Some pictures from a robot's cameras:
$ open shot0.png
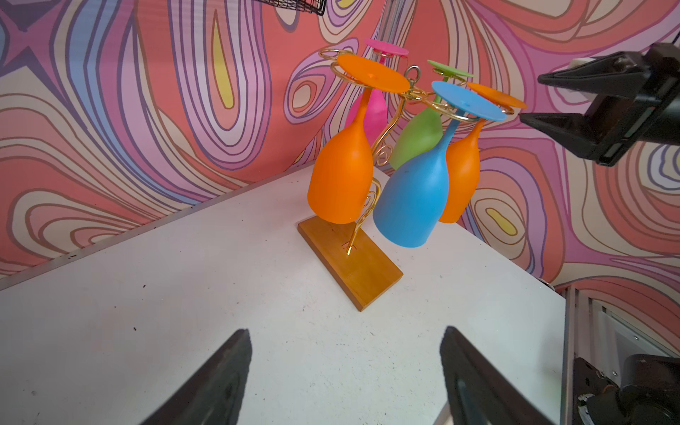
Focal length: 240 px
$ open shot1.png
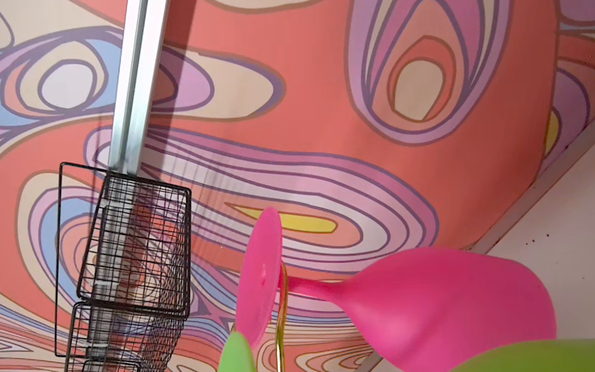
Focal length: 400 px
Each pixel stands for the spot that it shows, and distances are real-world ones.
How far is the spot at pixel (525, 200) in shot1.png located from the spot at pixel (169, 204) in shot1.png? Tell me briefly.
It's about 42.7 centimetres.
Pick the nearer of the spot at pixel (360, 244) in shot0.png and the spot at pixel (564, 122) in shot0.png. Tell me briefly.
Closer: the spot at pixel (564, 122) in shot0.png
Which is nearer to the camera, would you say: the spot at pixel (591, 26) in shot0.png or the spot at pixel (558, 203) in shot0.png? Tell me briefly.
The spot at pixel (591, 26) in shot0.png is closest.
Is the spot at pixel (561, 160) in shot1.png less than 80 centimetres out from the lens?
yes
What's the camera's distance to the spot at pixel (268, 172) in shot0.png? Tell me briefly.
Depth: 65.3 centimetres.
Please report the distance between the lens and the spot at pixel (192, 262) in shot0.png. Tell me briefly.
42.2 centimetres from the camera.
